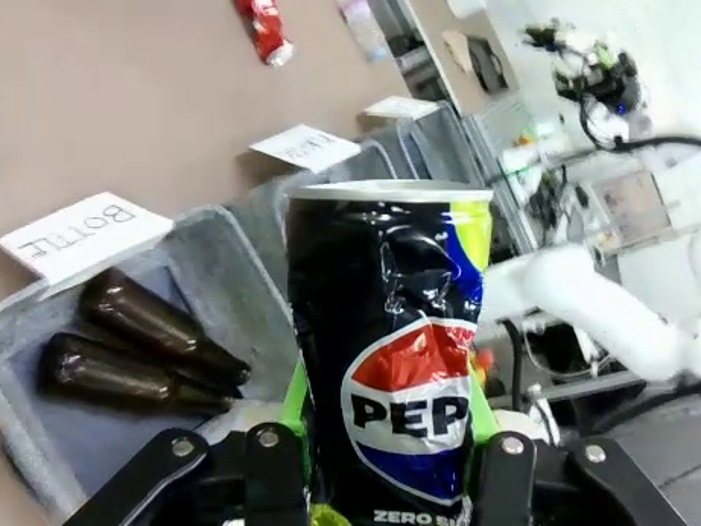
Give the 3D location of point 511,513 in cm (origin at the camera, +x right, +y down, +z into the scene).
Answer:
(2.9, 4.6, 9.1)

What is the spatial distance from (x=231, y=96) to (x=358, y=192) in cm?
66.6

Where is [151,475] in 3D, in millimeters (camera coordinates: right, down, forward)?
(-39, 42, 99)

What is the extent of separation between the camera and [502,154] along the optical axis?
2.112 metres

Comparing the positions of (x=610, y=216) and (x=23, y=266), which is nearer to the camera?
(x=23, y=266)

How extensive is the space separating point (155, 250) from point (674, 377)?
34.60 inches

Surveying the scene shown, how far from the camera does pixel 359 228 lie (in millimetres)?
114

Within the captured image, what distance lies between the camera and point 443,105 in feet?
3.521

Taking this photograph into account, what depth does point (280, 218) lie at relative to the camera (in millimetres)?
582

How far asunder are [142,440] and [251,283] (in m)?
0.192

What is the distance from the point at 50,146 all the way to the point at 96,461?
306 millimetres

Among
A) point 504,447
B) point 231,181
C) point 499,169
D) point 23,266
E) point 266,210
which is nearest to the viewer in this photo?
point 504,447

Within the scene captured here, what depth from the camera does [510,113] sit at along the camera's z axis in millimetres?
2452

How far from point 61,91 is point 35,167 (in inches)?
3.82

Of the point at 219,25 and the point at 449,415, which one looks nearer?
the point at 449,415

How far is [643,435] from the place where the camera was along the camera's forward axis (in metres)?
3.297

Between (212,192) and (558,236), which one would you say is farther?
(558,236)

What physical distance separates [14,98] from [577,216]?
2.641 m

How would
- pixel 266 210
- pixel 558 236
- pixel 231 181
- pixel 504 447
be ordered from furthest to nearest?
pixel 558 236
pixel 231 181
pixel 266 210
pixel 504 447

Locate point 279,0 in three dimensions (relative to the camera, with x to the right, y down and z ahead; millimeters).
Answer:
(-124, -456, 881)

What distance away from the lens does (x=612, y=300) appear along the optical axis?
0.914 m

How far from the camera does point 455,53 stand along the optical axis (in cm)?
207.6

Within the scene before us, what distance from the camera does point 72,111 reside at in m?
0.514
